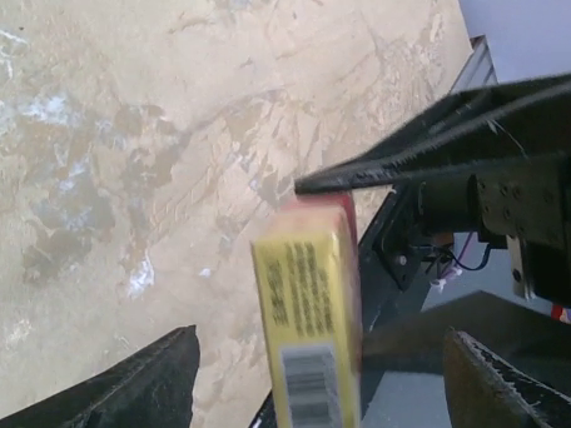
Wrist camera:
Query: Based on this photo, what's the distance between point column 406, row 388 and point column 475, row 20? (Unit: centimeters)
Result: 48.7 cm
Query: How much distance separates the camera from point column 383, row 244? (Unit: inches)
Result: 19.8 in
